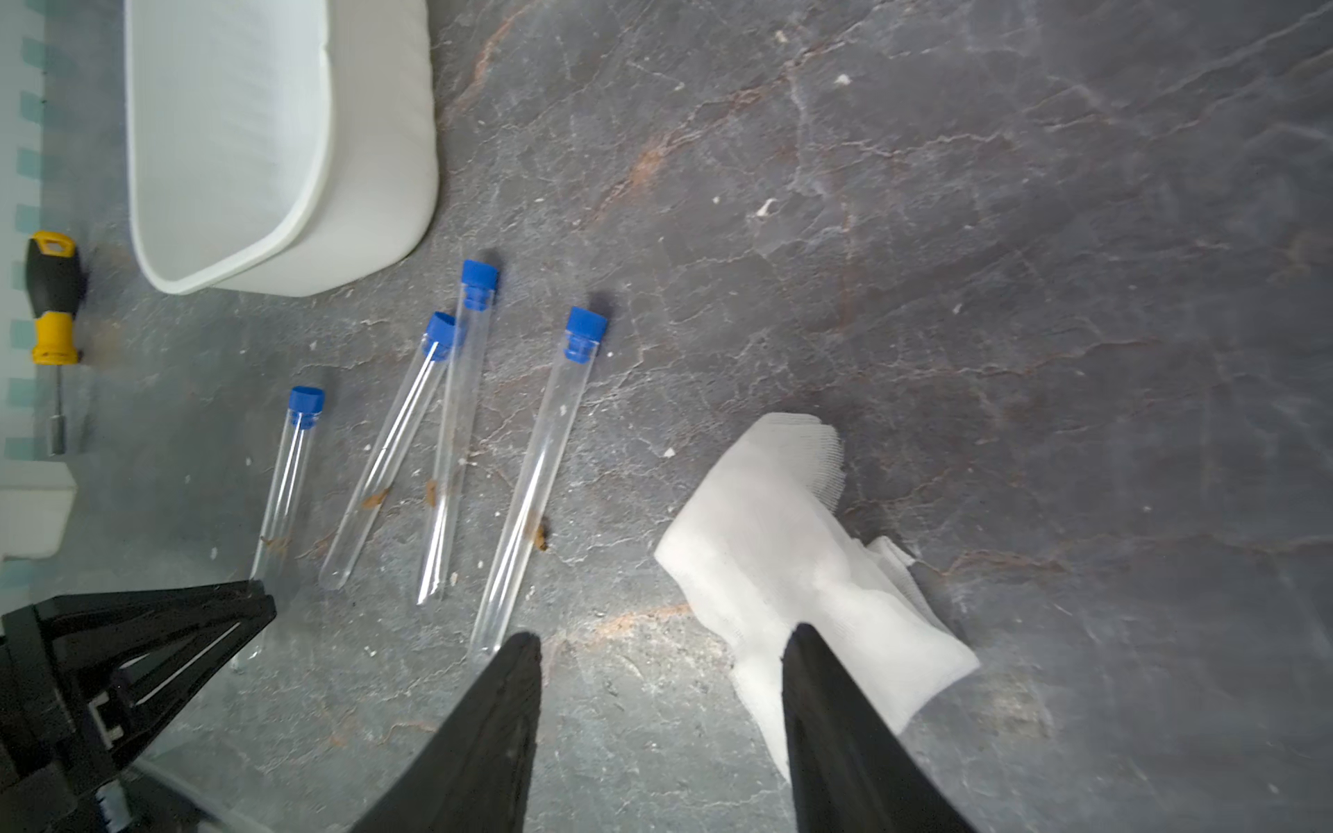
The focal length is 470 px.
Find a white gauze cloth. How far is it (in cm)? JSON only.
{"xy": [766, 565], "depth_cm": 14.8}
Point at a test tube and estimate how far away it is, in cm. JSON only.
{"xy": [418, 386], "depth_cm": 24.7}
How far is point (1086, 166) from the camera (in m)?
0.14
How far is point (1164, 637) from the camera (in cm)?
12.9
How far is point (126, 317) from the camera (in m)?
0.39
